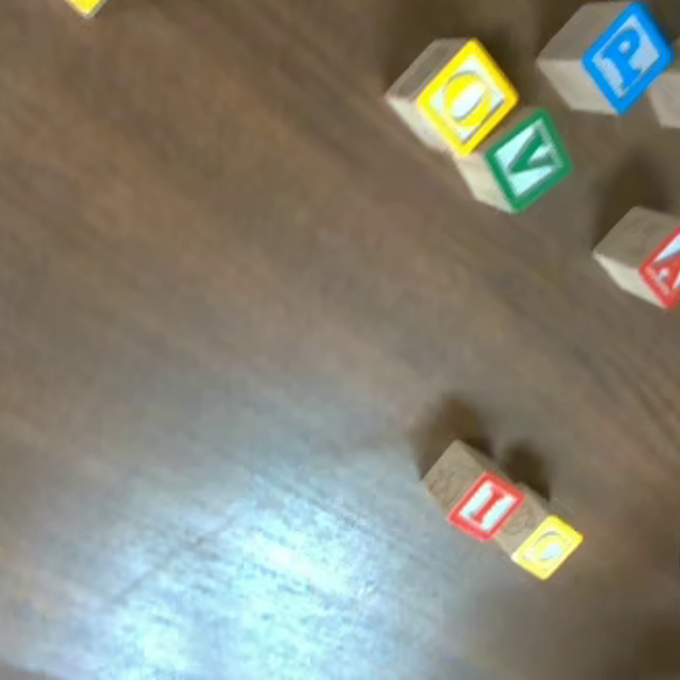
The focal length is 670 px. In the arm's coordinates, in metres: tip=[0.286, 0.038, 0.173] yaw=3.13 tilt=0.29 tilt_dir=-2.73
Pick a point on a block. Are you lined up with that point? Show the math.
Block: at (606, 56)
Where the gripper would land: (186, 241)
Offset right in the picture ≈ 0.156 m
Offset up in the picture ≈ 0.072 m
Picture right, in the arm's axes = (cos(yaw), sin(yaw)) = (cos(3.13), sin(3.13)) = (-1.000, 0.012)
Picture up, in the arm's axes = (-sin(yaw), cos(yaw)) = (-0.012, -1.000)
Move = offset right · picture right + offset up · picture up = 0.156 · (-1.000, 0.012) + 0.072 · (-0.012, -1.000) = (-0.157, -0.070) m
Goal = tip + move = (0.286, 0.038) + (-0.157, -0.070) = (0.129, -0.032) m
Length of the move = √((-0.157)² + (-0.070)²) = 0.172 m
Lined up (within 0.02 m)? 0.172 ≥ 0.02, so no
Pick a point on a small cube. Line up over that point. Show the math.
Small cube: at (449, 98)
Where the gripper would land: (186, 241)
Offset right in the picture ≈ 0.093 m
Offset up in the picture ≈ 0.056 m
Picture right, in the arm's axes = (cos(yaw), sin(yaw)) = (cos(3.13), sin(3.13)) = (-1.000, 0.012)
Picture up, in the arm's axes = (-sin(yaw), cos(yaw)) = (-0.012, -1.000)
Move = offset right · picture right + offset up · picture up = 0.093 · (-1.000, 0.012) + 0.056 · (-0.012, -1.000) = (-0.094, -0.055) m
Goal = tip + move = (0.286, 0.038) + (-0.094, -0.055) = (0.192, -0.017) m
Length of the move = √((-0.094)² + (-0.055)²) = 0.109 m
Already lined up (within 0.02 m)? 0.109 ≥ 0.02, so no
